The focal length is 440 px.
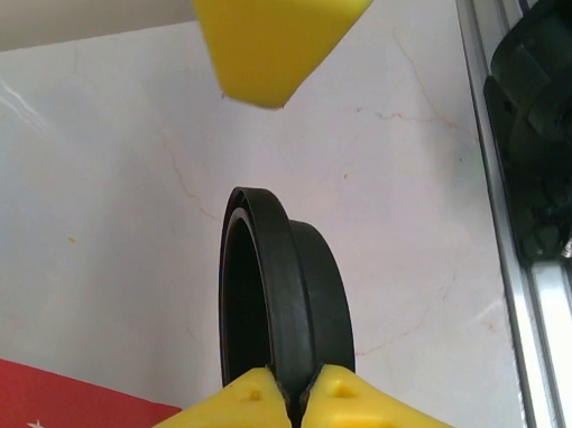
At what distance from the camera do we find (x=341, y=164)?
1.423 ft

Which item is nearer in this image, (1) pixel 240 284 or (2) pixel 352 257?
(1) pixel 240 284

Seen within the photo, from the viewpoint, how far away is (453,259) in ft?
1.194

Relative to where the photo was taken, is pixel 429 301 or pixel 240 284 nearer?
pixel 240 284

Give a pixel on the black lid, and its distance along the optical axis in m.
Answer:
[291, 289], 0.091 m

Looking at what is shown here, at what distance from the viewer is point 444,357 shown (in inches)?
12.92

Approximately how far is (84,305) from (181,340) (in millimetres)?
111

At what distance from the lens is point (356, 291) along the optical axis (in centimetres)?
36.8

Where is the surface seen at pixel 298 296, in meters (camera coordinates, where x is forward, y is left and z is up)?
(0.090, -0.003, -0.017)

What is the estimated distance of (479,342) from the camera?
12.91 inches

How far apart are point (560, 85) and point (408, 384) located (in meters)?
0.228

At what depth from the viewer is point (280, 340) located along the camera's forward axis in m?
0.085

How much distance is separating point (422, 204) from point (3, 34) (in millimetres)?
680

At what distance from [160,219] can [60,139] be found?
0.650 feet

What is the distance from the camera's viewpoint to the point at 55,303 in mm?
429

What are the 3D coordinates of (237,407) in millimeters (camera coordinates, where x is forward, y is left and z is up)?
(73, 8, -33)

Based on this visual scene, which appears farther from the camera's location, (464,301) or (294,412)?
(464,301)

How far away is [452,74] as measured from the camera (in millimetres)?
457
